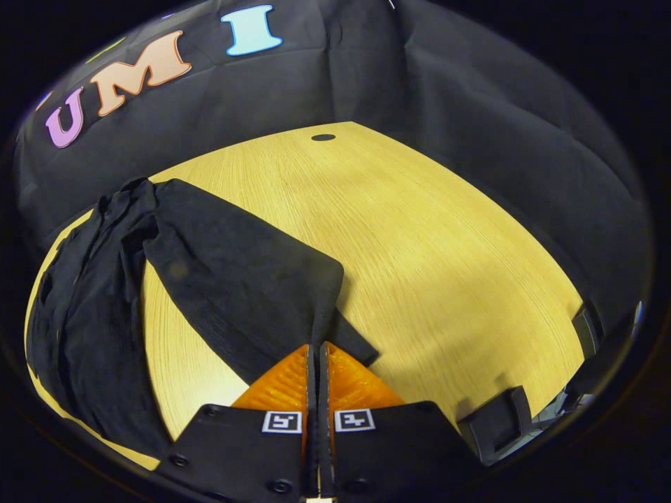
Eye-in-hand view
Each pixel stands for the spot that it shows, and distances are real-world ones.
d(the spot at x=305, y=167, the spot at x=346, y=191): 114 mm.
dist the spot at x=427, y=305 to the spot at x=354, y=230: 118 mm.
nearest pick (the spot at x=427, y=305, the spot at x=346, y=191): The spot at x=427, y=305.
